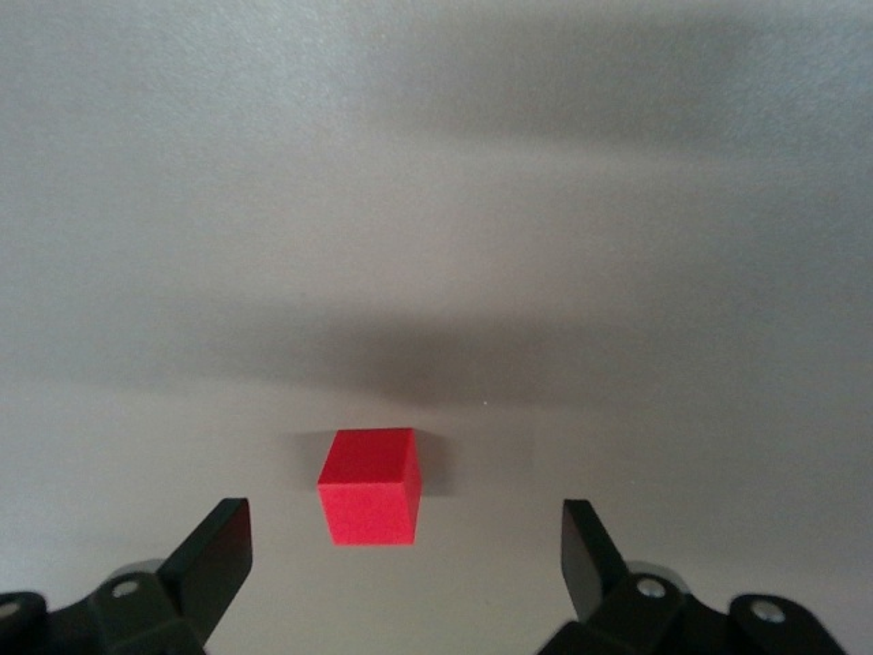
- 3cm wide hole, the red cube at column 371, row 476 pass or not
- No
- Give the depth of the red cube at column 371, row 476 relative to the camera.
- ~20.3cm
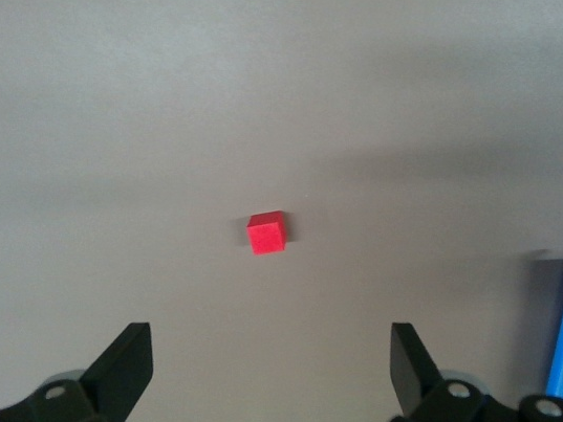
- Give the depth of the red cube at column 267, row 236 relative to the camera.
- ~44.0cm
